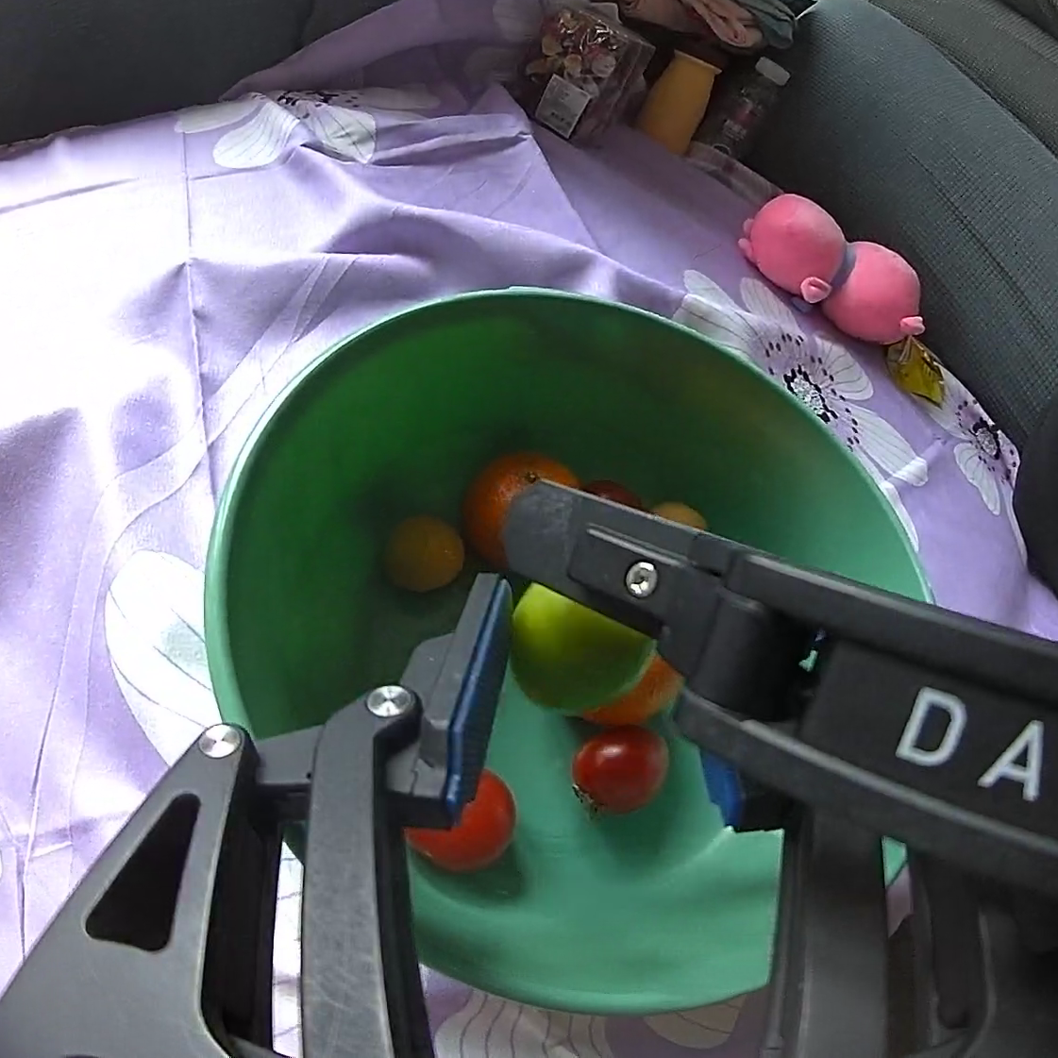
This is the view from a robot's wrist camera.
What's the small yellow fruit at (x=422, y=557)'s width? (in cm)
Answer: 2.5 cm
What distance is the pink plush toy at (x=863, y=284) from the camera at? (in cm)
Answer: 44.7 cm
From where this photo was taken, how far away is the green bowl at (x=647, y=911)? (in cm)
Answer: 12.9 cm
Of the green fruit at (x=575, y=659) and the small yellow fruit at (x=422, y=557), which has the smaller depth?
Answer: the green fruit
